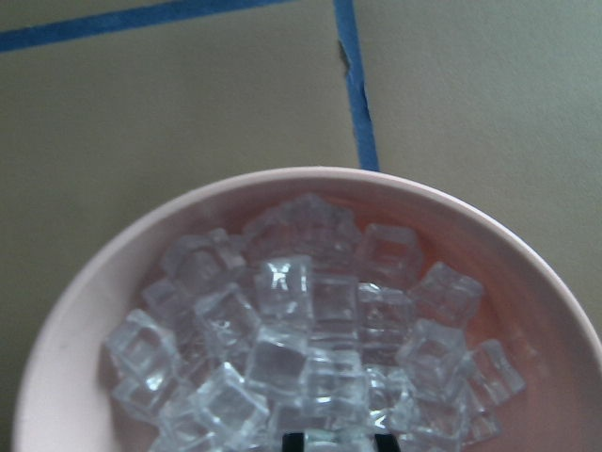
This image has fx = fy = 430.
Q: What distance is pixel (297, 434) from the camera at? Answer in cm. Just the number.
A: 15.3
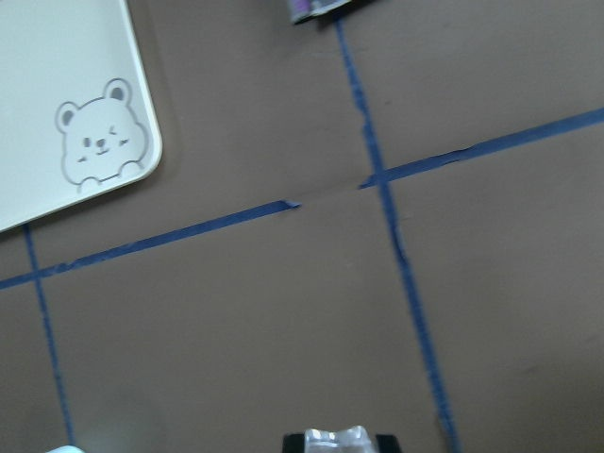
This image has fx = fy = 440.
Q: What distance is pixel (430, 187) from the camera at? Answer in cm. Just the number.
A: 34.5
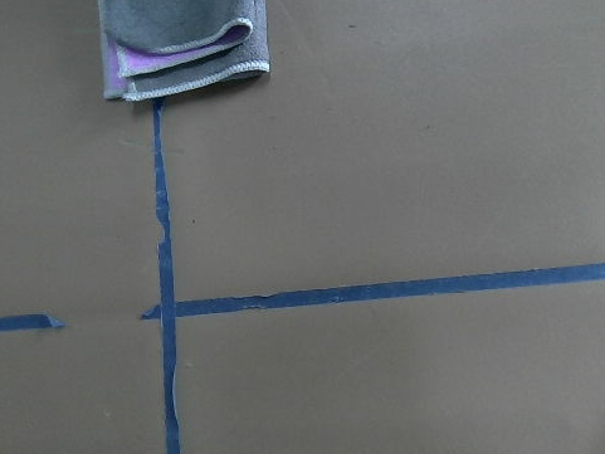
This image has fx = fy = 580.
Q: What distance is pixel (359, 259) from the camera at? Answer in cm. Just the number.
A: 37.4
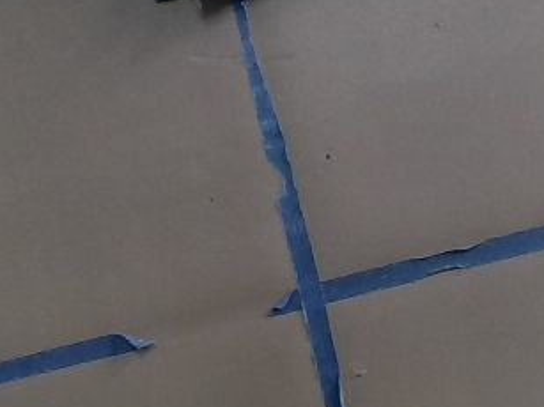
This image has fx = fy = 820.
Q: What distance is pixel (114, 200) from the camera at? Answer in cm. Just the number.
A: 37.3
